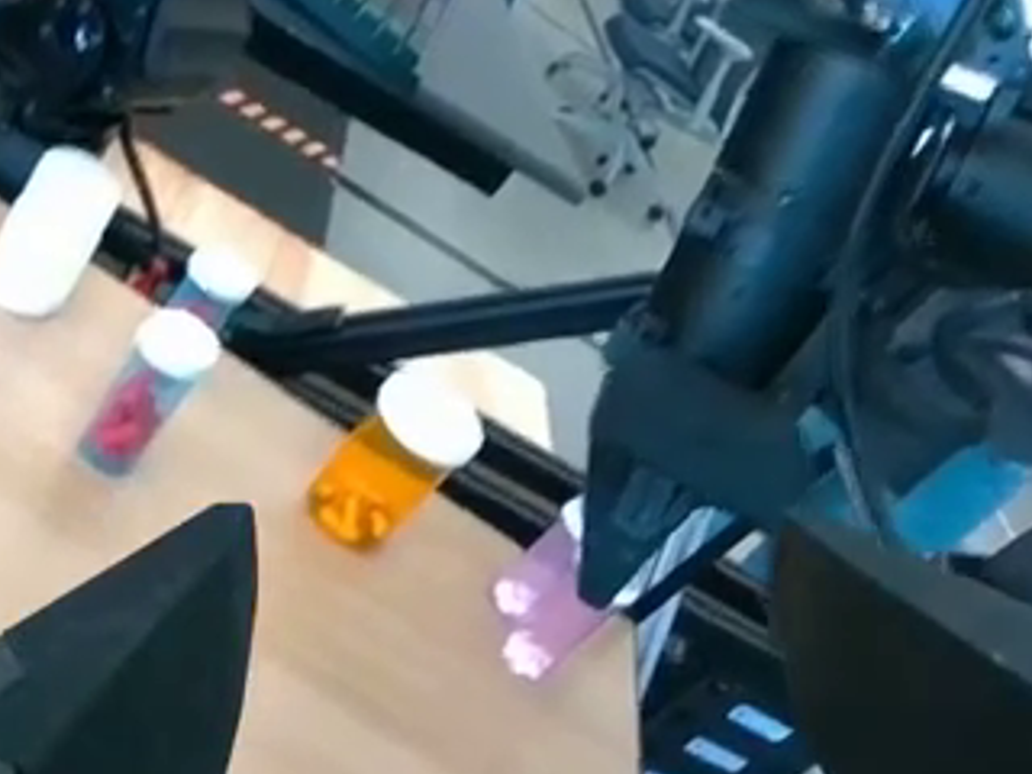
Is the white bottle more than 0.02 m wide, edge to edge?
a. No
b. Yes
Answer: b
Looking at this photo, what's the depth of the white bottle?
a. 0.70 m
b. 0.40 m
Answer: b
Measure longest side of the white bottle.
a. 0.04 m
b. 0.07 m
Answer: b
